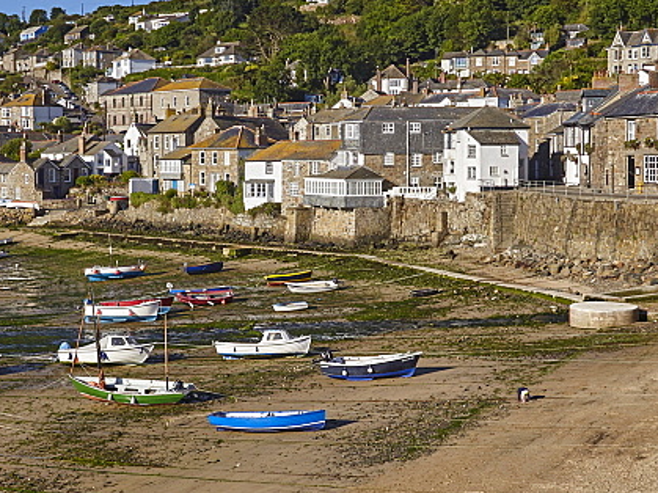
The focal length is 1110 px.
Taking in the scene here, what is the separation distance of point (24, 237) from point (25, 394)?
47152 mm

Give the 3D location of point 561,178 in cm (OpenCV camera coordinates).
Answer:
(1325, -386, 6463)

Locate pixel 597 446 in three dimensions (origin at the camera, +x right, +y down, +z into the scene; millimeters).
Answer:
(5107, 3823, 21271)

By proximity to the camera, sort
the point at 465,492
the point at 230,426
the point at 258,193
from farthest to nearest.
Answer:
the point at 258,193 > the point at 230,426 > the point at 465,492

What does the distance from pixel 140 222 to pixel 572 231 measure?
33166 millimetres

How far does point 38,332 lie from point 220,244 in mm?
26007

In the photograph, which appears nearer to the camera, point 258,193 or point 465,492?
point 465,492

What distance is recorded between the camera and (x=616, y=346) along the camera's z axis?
31559 millimetres

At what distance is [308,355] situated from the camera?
32281 mm

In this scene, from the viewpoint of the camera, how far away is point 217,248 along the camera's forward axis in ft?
203

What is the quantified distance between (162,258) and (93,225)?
682 inches

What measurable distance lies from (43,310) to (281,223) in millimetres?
23453

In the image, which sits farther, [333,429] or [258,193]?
[258,193]

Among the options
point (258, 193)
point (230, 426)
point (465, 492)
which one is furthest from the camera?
point (258, 193)

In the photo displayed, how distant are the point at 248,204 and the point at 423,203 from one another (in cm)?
1332

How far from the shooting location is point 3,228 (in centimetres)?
7885

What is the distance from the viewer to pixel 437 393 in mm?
26904

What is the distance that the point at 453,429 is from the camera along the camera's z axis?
76.7 ft

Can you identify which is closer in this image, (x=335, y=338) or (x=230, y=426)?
(x=230, y=426)

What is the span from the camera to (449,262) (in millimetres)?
52641

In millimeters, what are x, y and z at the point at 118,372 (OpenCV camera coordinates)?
(-5879, 3532, 30771)

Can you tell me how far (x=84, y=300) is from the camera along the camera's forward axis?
4540 centimetres

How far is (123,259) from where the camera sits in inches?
2340
